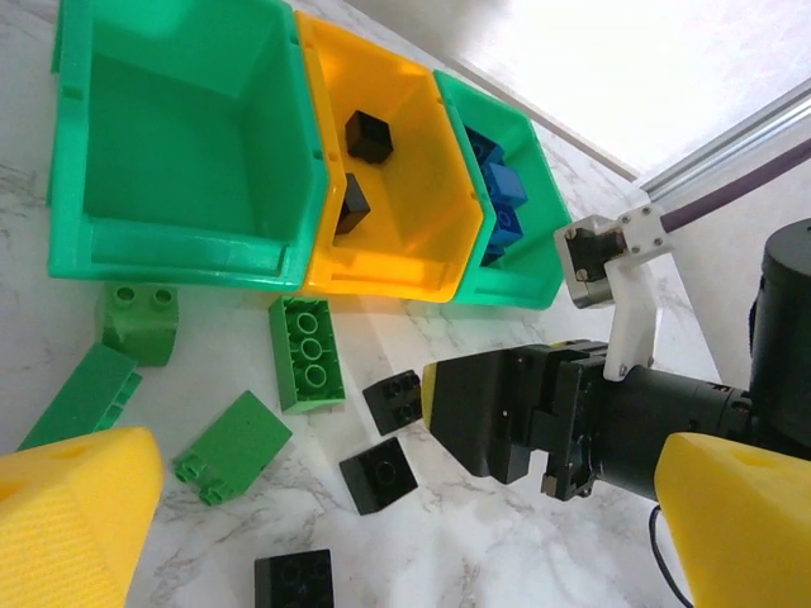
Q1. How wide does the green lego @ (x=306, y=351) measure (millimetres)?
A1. about 35 mm

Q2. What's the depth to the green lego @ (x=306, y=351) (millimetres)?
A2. about 292 mm

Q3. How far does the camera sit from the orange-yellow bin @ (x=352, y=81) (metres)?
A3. about 0.371 m

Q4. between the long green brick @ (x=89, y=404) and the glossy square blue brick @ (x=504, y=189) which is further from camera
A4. the glossy square blue brick

